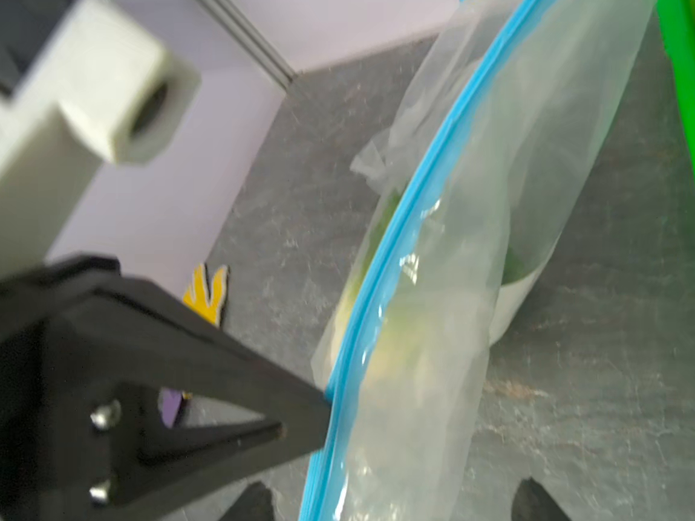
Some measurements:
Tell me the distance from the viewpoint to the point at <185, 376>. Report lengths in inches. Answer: About 4.6in.
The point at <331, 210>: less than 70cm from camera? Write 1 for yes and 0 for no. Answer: 1
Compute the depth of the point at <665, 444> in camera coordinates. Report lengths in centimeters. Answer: I'd say 22.6cm.
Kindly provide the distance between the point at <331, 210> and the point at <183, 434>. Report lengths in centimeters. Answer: Best guess: 43.9cm.
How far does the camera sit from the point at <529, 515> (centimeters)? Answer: 8.4cm.
